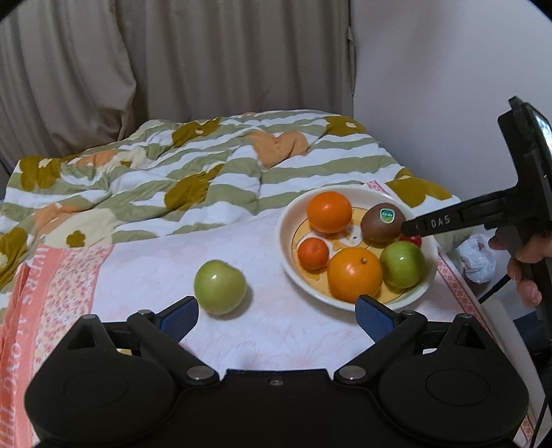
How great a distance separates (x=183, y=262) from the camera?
316 mm

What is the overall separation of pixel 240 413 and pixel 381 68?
1.246 meters

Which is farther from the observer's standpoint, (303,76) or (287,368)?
(303,76)

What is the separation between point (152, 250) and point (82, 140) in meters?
1.177

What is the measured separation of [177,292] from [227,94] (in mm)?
1235

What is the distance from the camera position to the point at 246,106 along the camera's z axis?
1.243 meters

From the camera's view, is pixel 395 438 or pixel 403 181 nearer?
pixel 395 438

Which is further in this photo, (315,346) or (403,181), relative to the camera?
(403,181)

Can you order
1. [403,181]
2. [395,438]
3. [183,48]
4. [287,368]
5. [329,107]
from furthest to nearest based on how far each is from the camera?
[329,107] > [183,48] > [403,181] > [287,368] > [395,438]

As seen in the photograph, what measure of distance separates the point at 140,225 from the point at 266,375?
0.693 meters

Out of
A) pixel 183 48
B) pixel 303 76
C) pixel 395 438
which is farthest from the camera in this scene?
pixel 303 76

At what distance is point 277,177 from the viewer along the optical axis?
779 mm

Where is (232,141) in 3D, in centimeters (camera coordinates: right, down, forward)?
(-16.5, -37.1, 90.9)

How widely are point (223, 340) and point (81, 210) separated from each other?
2.581 feet

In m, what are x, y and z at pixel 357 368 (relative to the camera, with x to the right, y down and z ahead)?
(0.023, 0.036, 0.063)

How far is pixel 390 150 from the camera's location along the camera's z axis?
3.408 ft

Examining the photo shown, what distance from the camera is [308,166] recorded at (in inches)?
31.66

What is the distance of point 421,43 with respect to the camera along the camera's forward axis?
60.3cm

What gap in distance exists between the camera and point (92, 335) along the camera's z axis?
7.6cm

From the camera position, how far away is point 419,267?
243mm

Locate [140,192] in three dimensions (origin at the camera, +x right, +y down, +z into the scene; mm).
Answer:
(-428, -152, 722)

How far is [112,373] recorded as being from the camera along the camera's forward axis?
52 millimetres

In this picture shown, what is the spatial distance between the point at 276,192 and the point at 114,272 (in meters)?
0.515
